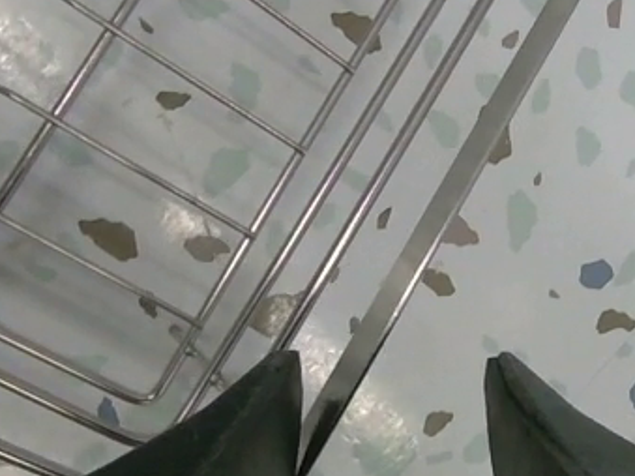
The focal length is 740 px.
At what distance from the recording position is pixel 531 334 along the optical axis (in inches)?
10.97

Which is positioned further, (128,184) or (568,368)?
(568,368)

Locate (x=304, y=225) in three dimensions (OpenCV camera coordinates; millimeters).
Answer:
(-4, -4, 255)

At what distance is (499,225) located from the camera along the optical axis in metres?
0.27

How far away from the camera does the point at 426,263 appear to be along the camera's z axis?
26.7cm

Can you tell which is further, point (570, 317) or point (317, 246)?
point (570, 317)

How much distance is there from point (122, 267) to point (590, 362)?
0.596 feet

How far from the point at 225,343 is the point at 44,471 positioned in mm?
68

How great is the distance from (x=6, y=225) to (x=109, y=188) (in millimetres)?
32

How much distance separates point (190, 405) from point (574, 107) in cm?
18.0

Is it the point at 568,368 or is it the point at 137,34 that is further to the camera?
the point at 568,368

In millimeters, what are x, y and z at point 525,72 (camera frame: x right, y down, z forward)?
(78, -62, 274)

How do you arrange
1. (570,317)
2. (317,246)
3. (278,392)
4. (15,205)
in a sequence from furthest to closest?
(570,317)
(317,246)
(15,205)
(278,392)

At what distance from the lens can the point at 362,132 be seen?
0.26 meters

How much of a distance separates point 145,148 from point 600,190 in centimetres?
17.2

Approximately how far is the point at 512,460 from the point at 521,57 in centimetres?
19.4

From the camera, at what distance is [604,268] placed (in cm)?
28.6

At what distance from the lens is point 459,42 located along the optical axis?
0.27 m

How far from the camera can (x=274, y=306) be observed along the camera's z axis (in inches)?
9.99

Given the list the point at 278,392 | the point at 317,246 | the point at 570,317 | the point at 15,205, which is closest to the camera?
the point at 278,392

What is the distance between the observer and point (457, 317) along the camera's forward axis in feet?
0.89

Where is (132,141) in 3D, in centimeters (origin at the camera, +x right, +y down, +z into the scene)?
(-5.8, -3.0, 24.1)

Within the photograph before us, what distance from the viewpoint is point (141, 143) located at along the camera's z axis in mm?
242
